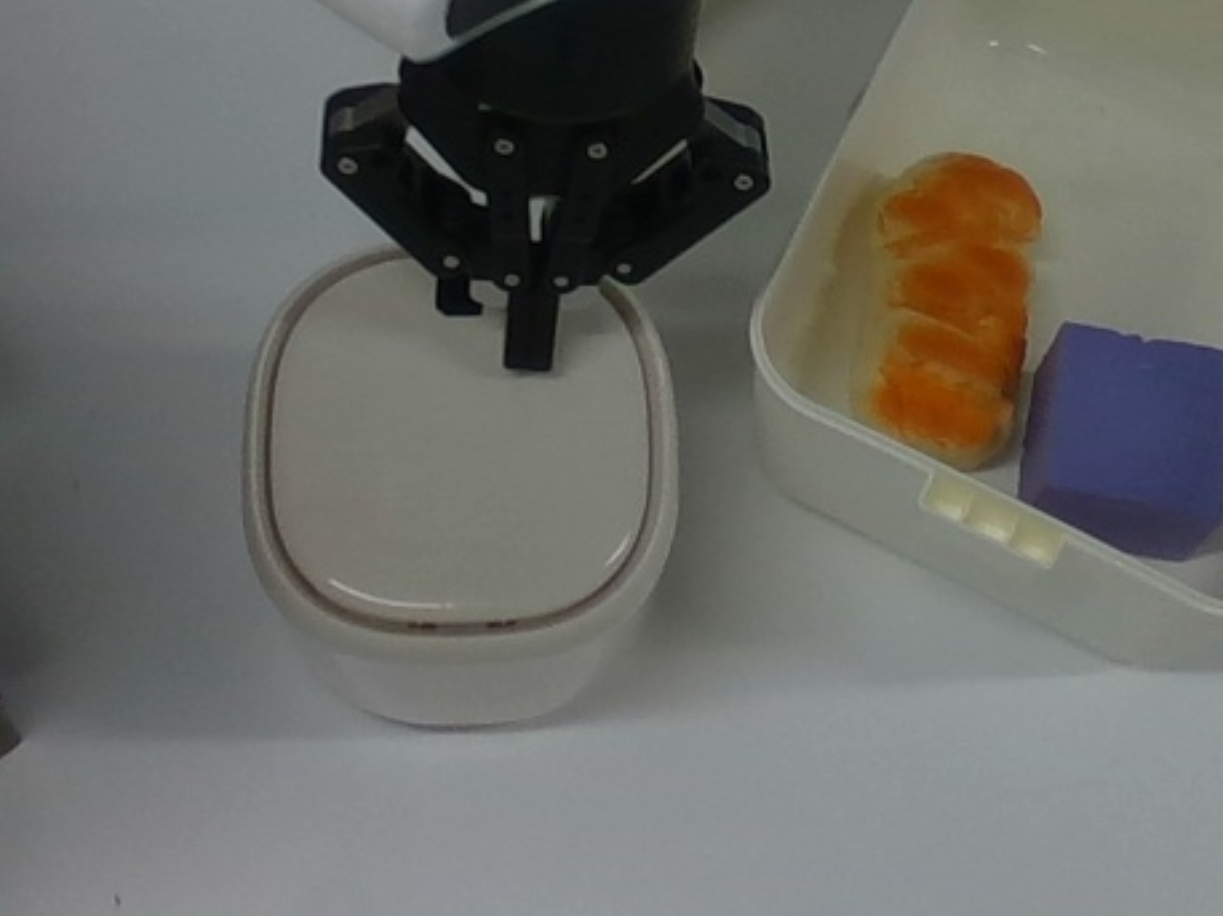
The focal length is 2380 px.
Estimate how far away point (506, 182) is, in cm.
65.8
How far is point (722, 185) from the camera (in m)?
0.669
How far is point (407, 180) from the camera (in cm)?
67.3
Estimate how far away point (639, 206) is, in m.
0.702
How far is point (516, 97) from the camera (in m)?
0.611
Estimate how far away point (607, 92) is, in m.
0.610
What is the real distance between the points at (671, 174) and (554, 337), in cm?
7.0
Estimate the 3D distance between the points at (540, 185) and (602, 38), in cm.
8.3
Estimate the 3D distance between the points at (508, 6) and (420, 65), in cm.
9.4
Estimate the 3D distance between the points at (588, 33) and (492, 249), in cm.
11.0
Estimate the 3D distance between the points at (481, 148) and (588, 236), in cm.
4.8
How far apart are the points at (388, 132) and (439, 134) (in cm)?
1.6
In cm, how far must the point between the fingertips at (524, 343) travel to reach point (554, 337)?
1.5
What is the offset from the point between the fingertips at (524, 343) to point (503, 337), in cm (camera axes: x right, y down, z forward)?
-0.6, -0.3, -1.8
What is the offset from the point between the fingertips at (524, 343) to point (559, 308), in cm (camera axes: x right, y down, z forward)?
1.1, -1.2, -2.1
